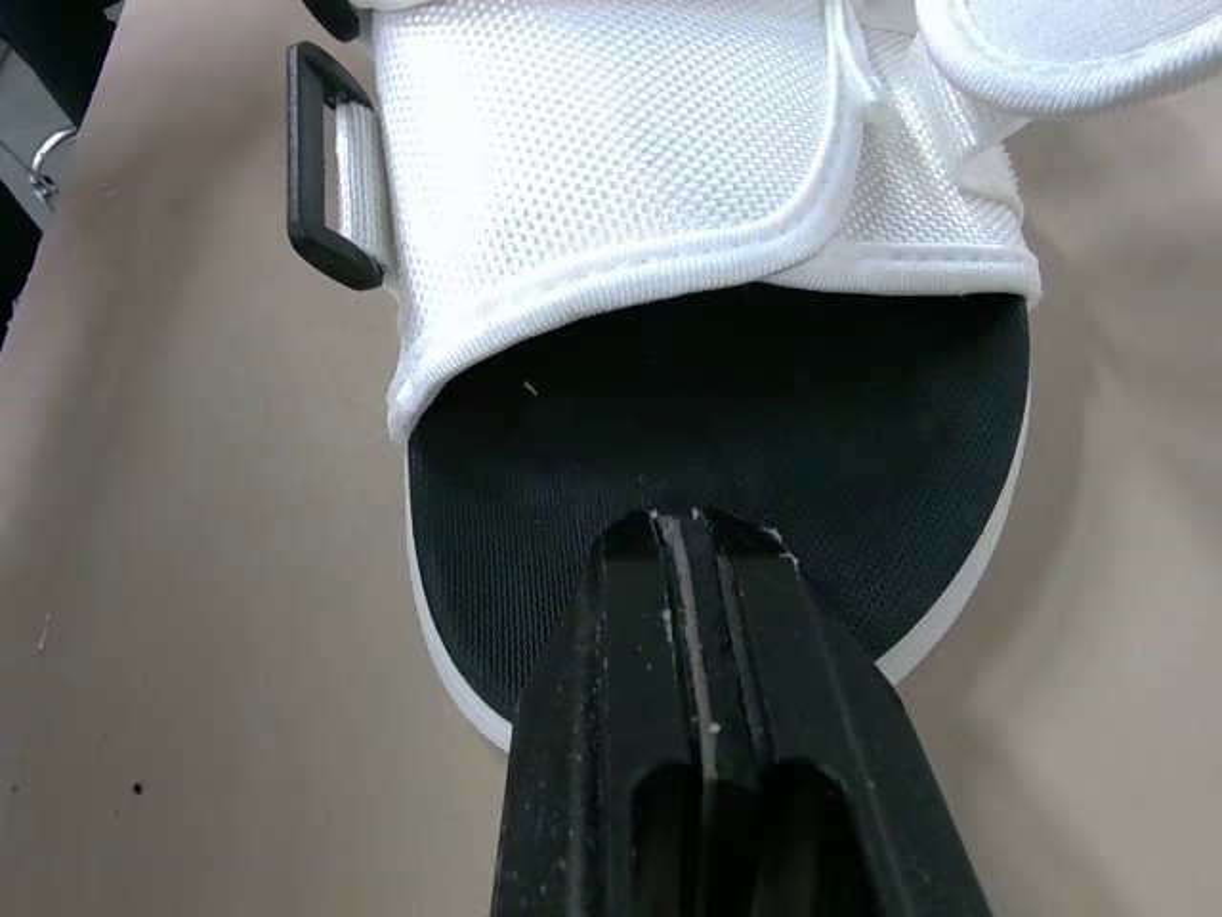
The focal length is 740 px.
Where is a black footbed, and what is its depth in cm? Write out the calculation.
Position in the image: (850, 425)
Opposite edges: (415, 539), (1019, 435)
Apparent size = sqrt((1019 - 415)^2 + (539 - 435)^2) = 613 px
Physical size: about 9.6 cm
Depth = focal length * physical size / apparent size = 740 * 9.6 / 613 = 11.6 cm
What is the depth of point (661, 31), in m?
0.107
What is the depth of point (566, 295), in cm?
9.4
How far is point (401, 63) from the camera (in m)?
0.114
